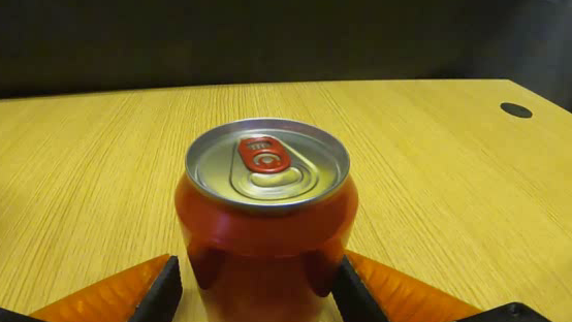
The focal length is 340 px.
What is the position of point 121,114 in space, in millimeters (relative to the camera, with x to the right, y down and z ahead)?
(-196, -60, 355)

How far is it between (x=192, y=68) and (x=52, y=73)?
204 millimetres

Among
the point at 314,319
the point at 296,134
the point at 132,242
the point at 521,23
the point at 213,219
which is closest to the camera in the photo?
the point at 213,219

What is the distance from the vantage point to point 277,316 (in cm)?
12.0

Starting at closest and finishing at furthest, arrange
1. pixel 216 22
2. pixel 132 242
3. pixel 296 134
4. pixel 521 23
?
pixel 296 134 < pixel 132 242 < pixel 216 22 < pixel 521 23

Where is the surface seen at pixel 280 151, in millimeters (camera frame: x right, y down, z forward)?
(-2, -4, 107)

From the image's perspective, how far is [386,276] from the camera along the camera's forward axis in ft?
0.407

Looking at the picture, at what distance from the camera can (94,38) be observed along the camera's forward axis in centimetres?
33.7

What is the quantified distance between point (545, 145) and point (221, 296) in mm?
406

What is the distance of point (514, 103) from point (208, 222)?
1.673ft

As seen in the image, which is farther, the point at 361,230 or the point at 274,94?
the point at 274,94

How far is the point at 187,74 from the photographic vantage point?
410mm

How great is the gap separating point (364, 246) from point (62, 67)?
429 millimetres

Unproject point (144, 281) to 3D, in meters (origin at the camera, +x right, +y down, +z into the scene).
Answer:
(-0.057, 0.058, 0.119)

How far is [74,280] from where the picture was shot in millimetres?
161

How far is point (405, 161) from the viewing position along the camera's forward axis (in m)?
0.290

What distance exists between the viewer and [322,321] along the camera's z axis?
0.156m

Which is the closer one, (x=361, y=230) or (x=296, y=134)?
(x=296, y=134)

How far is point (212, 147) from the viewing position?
0.107 metres

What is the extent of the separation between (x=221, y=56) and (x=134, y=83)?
12.7 centimetres

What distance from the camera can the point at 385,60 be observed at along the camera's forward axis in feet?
1.458

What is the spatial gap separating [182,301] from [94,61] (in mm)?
363
